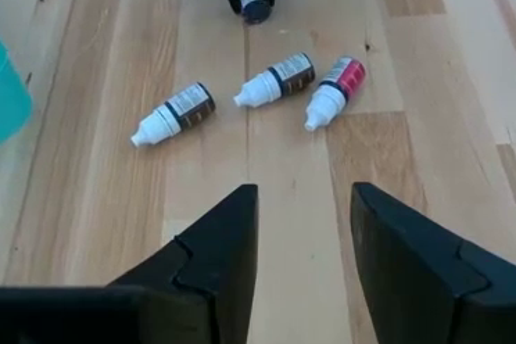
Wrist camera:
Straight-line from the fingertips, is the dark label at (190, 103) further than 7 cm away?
yes

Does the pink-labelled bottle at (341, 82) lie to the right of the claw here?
yes

